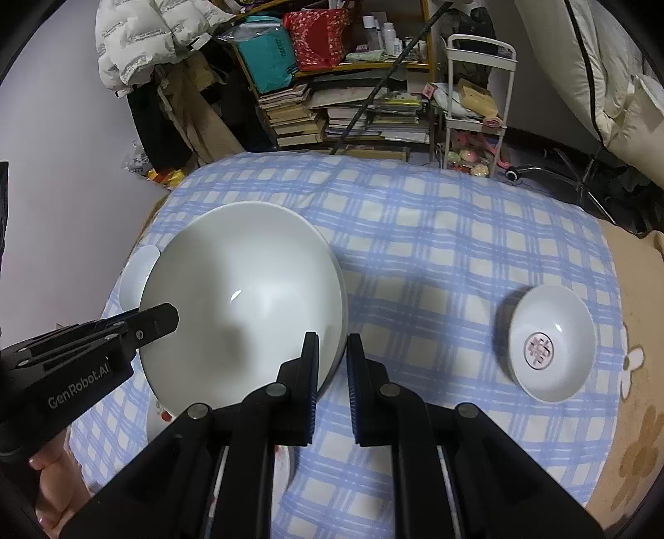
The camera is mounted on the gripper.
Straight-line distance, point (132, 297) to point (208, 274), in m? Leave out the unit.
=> 0.277
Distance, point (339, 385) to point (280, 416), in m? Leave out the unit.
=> 0.182
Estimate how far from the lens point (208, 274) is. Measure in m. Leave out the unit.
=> 0.171
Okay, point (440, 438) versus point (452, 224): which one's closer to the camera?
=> point (440, 438)
